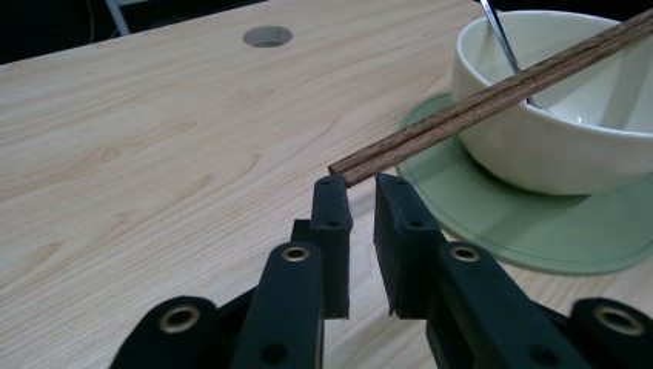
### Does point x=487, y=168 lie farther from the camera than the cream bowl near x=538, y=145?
yep

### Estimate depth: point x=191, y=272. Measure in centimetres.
approximately 16.5 centimetres

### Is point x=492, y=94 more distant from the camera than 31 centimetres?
nope

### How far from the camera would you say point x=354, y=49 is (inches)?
approximately 12.5 inches

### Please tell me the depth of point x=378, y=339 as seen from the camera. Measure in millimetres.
approximately 144 millimetres

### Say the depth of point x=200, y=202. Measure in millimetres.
approximately 195 millimetres

